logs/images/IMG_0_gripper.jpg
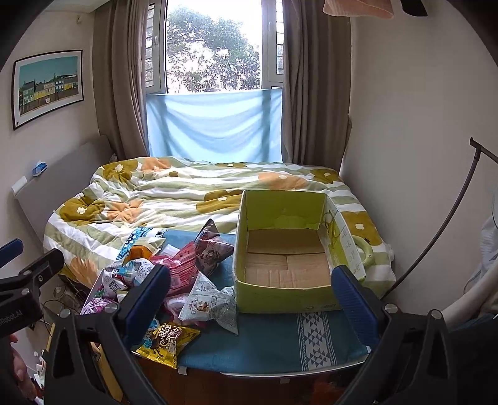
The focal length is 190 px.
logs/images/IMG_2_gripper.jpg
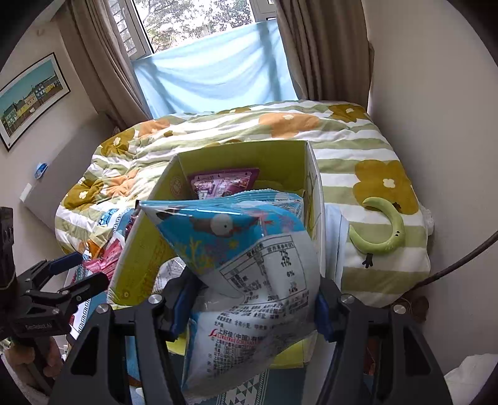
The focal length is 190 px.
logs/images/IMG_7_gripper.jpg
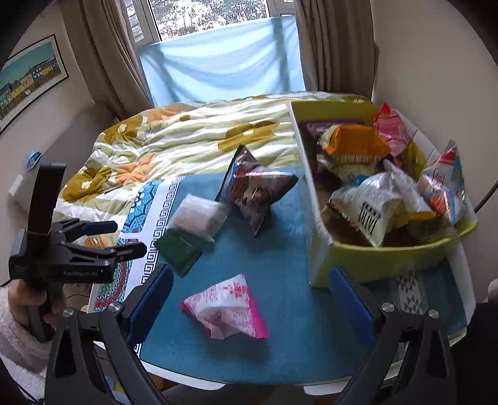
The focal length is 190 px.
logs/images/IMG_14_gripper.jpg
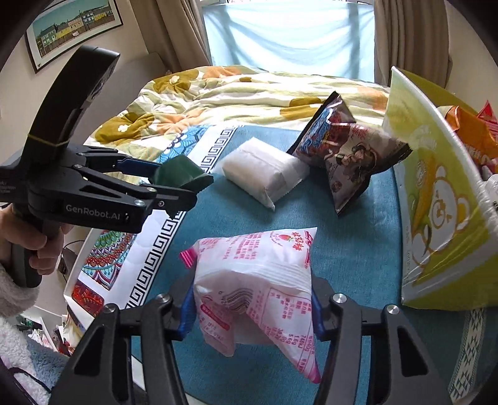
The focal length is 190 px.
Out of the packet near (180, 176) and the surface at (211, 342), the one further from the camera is the packet near (180, 176).
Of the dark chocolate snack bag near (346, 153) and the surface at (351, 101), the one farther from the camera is the surface at (351, 101).
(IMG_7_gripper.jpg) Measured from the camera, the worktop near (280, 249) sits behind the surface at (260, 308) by 5 cm.
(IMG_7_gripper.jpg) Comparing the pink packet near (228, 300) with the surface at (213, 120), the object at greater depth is the surface at (213, 120).
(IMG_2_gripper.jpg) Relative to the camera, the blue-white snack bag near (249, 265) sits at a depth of 8 cm.
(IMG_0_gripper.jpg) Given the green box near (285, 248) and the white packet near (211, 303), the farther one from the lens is the green box.
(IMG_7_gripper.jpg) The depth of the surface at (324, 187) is 31 cm.
